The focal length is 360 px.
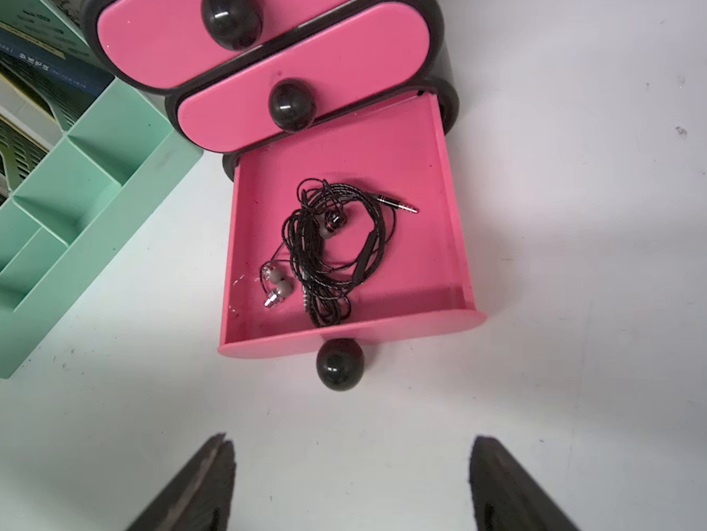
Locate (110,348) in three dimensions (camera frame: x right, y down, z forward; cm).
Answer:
(-24.1, 7.6, 35.3)

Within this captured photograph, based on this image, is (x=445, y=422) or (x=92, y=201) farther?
(x=92, y=201)

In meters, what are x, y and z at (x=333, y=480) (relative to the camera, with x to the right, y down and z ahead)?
(-0.013, 0.123, 0.229)

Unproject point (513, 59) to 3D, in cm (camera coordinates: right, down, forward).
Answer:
(12.9, -15.5, 29.1)

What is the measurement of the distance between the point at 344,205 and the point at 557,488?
209 mm

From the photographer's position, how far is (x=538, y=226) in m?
0.235

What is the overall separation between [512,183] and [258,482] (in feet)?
0.843

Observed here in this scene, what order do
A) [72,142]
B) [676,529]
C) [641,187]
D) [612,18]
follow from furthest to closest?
[72,142] → [612,18] → [641,187] → [676,529]

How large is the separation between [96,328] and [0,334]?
0.334 ft

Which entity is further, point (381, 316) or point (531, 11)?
point (531, 11)

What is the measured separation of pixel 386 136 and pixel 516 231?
0.123 meters

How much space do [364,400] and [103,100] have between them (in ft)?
1.300

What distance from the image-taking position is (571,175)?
0.239 meters

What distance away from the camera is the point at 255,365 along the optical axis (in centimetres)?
28.1

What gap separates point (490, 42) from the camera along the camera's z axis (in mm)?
306

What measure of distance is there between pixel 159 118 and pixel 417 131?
317mm

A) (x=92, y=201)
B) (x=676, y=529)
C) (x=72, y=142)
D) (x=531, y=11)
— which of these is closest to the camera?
(x=676, y=529)

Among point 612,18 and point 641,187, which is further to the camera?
point 612,18

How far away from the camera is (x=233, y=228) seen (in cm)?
28.2

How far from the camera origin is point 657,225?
21.0 centimetres

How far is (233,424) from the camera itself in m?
0.270

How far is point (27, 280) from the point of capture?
1.264 feet

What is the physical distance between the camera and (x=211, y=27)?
17.3cm
